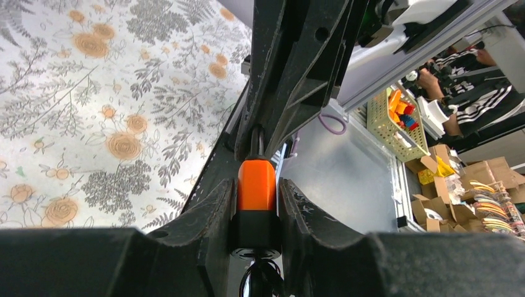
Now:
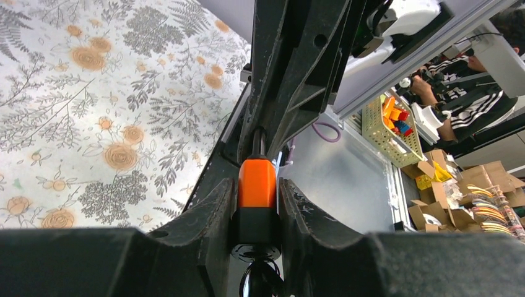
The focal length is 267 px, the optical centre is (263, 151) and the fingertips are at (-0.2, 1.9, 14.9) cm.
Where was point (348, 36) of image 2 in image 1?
[353, 26]
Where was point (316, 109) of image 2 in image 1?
[318, 104]
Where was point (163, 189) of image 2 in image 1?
[166, 179]
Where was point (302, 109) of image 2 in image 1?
[304, 104]
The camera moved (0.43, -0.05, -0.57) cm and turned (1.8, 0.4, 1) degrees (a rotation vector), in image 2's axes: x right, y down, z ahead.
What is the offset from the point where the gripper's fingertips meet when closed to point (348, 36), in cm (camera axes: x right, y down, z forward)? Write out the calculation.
Same point in image 1: (353, 26)
Lens distortion: small
With the camera's turn undone = (353, 26) rotated by (-1.8, -0.4, -1) degrees = (348, 35)
Parallax in y = 35 − 36 = -1 px, too small to triangulate
Estimated depth ≈ 18.3 cm
Right of the camera = (x − centre x) × depth / focal length = (348 − 263) × 18.3 / 267 = 5.8 cm
Down from the camera = (y − centre y) × depth / focal length = (36 − 151) × 18.3 / 267 = -7.9 cm
Offset = (right, down, depth) − fingertips = (5.8, -7.9, 18.3) − (-0.2, 1.9, 14.9) = (6.0, -9.8, 3.4) cm
Between the fingers? no
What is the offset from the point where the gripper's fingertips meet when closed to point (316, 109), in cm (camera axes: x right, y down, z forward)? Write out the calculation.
Same point in image 1: (318, 104)
Lens distortion: small
With the camera's turn undone = (318, 104) rotated by (-1.8, -0.4, -1) degrees = (315, 112)
Parallax in y = 112 − 109 = 3 px, too small to triangulate
Estimated depth ≈ 20.1 cm
Right of the camera = (x − centre x) × depth / focal length = (316 − 263) × 20.1 / 267 = 4.0 cm
Down from the camera = (y − centre y) × depth / focal length = (109 − 151) × 20.1 / 267 = -3.2 cm
Offset = (right, down, depth) − fingertips = (4.0, -3.2, 20.1) − (-0.2, 1.9, 14.9) = (4.2, -5.1, 5.2) cm
Between the fingers? no
